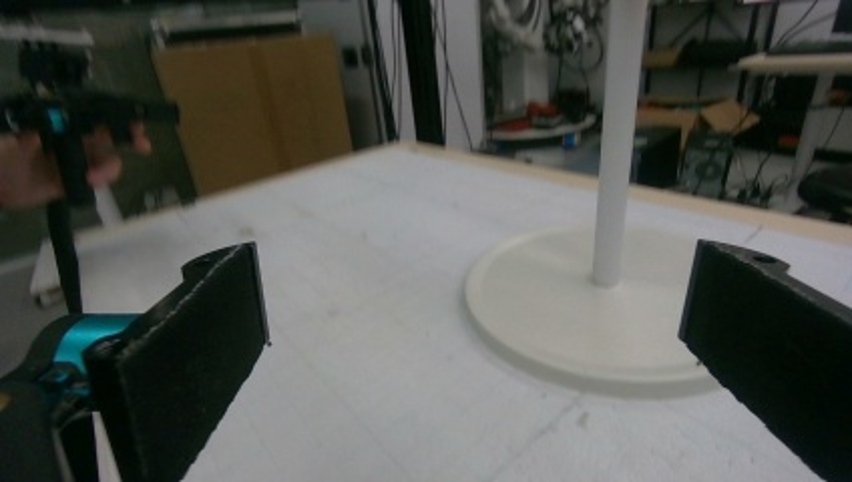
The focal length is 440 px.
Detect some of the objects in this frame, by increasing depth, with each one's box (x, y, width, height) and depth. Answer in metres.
- white round base stand: [466, 227, 251, 171], 0.313 m
- black chair: [798, 165, 54, 58], 0.903 m
- brown cardboard panel: [153, 42, 126, 153], 1.887 m
- cardboard box: [153, 34, 199, 161], 1.903 m
- brown cardboard panel: [259, 36, 93, 133], 2.021 m
- cardboard box: [637, 96, 123, 55], 2.294 m
- brown cardboard panel: [701, 98, 59, 37], 2.326 m
- brown cardboard panel: [641, 48, 40, 20], 2.691 m

